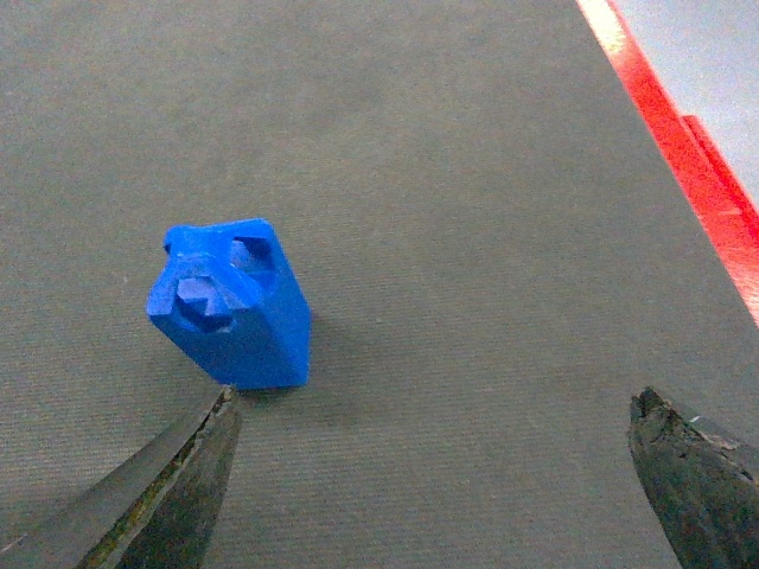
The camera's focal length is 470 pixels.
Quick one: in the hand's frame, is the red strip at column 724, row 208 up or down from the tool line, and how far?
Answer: 32 mm down
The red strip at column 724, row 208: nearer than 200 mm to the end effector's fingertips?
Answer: No
